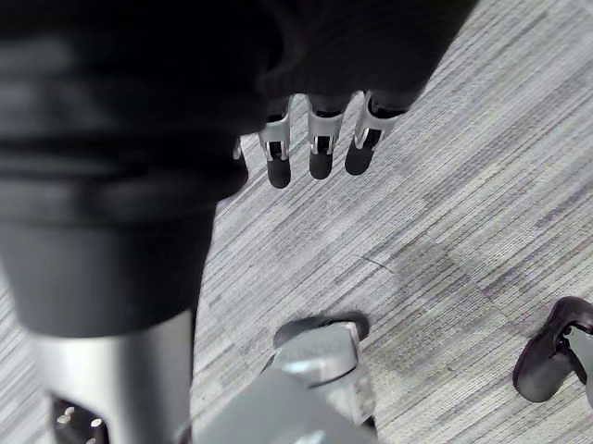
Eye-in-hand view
- point x=402, y=229 range from camera (centimetres): 52
- point x=476, y=52 camera depth (centimetres): 51
- camera depth of point x=177, y=394 (centimetres): 7
- point x=492, y=131 distance to camera (centimetres): 49
